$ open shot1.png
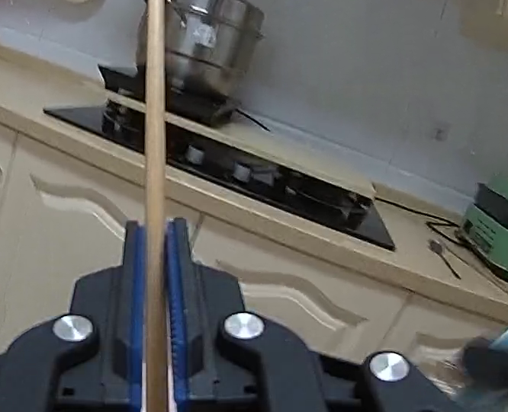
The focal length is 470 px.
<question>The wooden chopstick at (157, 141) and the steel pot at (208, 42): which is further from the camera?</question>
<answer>the steel pot</answer>
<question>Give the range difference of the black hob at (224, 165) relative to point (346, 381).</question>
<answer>about 0.853 meters</answer>
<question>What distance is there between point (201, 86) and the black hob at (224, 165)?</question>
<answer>about 0.215 meters</answer>
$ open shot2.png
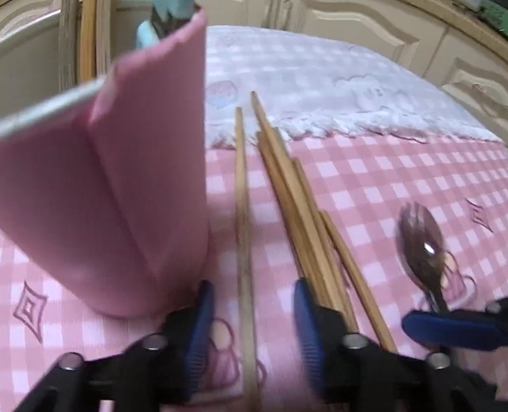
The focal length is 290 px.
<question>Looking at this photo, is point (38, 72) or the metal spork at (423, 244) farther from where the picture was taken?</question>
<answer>the metal spork at (423, 244)</answer>
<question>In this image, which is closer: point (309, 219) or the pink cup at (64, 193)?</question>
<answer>the pink cup at (64, 193)</answer>
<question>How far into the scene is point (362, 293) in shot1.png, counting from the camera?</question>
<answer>about 0.825 meters</answer>
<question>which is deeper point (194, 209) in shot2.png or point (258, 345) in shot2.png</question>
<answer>point (258, 345) in shot2.png</answer>
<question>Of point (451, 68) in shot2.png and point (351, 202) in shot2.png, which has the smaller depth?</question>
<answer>point (351, 202) in shot2.png</answer>
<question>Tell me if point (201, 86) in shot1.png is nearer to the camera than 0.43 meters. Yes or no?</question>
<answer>no</answer>
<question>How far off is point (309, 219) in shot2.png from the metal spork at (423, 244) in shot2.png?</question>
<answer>about 0.070 meters</answer>
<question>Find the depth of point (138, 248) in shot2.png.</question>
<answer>about 0.072 meters</answer>
